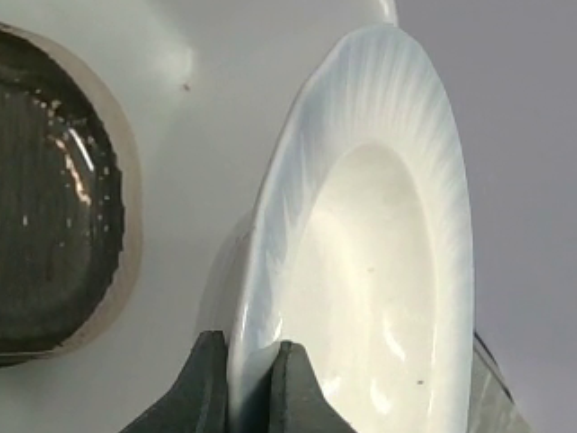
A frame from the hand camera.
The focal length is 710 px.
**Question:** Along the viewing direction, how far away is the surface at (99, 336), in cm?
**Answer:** Seen from the camera, the surface at (99, 336) lies at a depth of 34.9 cm.

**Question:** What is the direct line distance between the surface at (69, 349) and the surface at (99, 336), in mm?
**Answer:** The surface at (69, 349) and the surface at (99, 336) sit about 33 mm from each other.

